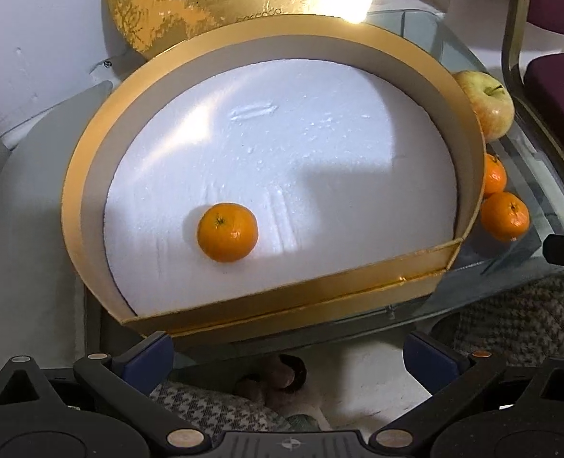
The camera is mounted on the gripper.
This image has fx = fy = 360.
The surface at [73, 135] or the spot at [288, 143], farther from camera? The surface at [73, 135] is farther.
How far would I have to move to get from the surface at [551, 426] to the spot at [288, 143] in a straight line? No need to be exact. It comes to 32 cm.
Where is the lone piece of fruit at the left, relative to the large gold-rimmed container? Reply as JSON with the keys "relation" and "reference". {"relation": "in", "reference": "gold-rimmed container"}
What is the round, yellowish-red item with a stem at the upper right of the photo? It is an apple.
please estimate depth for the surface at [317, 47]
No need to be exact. Roughly 38 cm from the viewpoint.
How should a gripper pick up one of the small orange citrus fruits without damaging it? Close the fingers gently around its middle and use only light pressure, so that the soft fruit isn't squashed.
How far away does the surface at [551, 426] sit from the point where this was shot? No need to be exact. The surface at [551, 426] sits about 5 cm away.
